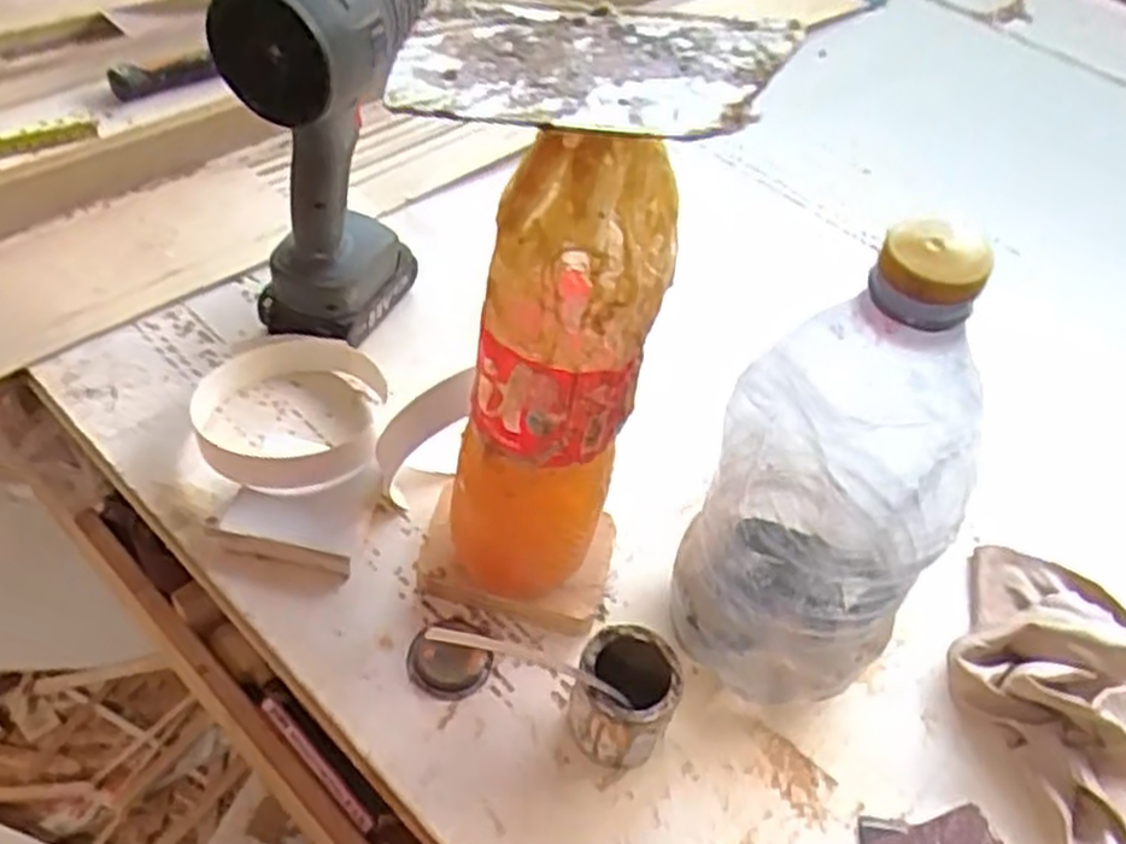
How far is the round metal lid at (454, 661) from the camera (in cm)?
52.0
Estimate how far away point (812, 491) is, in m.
0.403
